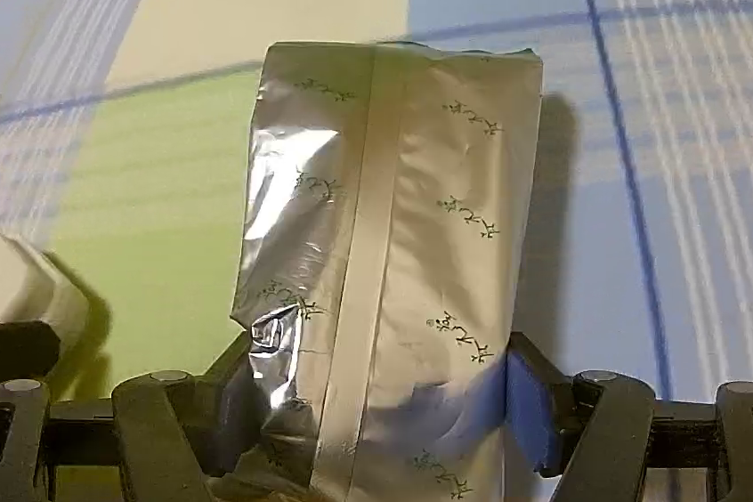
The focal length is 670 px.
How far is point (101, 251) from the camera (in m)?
0.235
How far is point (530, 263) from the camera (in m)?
0.193
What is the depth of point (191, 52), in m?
0.287
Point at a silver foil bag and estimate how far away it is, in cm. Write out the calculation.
Position in the image: (391, 159)
Endpoints: (238, 273), (513, 299)
Apparent size = √((513 − 238)² + (299 − 273)²) = 276 px
Physical size ≈ 5.6 cm
Depth = focal length × physical size ÷ apparent size = 670 × 5.6 ÷ 276 = 13.6 cm
